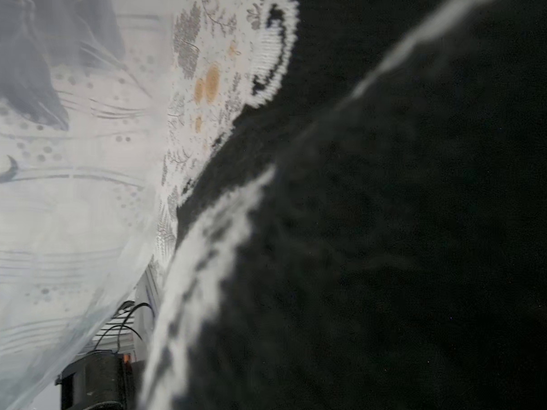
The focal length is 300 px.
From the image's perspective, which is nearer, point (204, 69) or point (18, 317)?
point (204, 69)

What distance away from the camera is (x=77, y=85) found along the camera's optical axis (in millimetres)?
485

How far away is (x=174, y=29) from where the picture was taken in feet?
1.468

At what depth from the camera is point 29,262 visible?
0.563 metres

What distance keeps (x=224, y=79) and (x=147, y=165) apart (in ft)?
1.252

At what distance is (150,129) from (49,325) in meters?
0.509

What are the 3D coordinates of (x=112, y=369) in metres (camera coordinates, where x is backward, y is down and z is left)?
(-0.376, 0.204, 0.215)

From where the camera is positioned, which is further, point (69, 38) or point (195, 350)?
point (69, 38)

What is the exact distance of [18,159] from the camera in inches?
18.79

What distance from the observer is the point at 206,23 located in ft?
1.130

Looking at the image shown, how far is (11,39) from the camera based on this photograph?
1.330ft

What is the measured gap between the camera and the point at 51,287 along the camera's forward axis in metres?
0.613

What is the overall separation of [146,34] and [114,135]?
0.618ft

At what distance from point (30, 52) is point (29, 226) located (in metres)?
0.313

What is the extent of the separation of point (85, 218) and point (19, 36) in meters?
0.335

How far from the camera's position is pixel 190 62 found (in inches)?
15.49

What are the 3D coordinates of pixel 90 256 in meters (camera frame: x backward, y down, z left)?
(-0.635, 0.111, 0.423)

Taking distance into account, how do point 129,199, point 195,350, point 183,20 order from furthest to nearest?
point 129,199 > point 183,20 > point 195,350

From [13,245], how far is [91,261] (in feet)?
0.527

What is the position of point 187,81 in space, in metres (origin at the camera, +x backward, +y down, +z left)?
(-0.403, -0.160, 0.121)

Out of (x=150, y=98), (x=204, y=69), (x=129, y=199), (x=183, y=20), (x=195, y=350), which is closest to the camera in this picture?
(x=195, y=350)

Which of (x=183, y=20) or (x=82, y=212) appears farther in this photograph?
(x=82, y=212)

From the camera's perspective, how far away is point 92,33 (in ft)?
1.531
